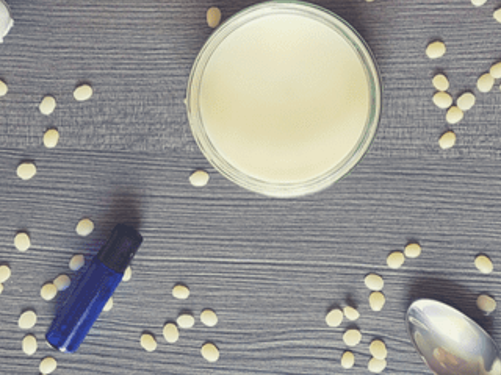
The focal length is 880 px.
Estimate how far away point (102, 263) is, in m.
0.351
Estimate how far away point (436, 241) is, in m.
0.360
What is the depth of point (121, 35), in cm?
35.9
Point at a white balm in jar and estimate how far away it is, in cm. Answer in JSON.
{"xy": [284, 99], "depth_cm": 33.9}
